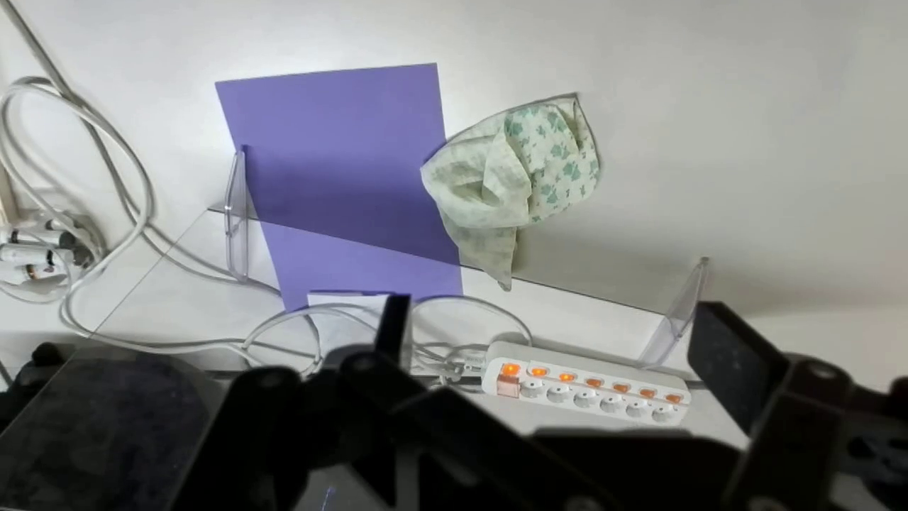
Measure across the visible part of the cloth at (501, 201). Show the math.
Actual span ≈ 20.8 cm
Opposite edges: (446, 229), (598, 153)
Apparent span = sqrt((598 - 446)^2 + (229 - 153)^2) = 170 px
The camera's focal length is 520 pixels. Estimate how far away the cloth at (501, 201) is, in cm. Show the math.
Depth = focal length * actual span / apparent span = 520 * 20.8 / 170 = 63.6 cm
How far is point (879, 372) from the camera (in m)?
0.80
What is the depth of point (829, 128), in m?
0.60
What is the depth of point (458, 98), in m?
0.60
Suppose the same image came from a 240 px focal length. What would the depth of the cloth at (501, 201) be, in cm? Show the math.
Depth = focal length * actual span / apparent span = 240 * 20.8 / 170 = 29.4 cm
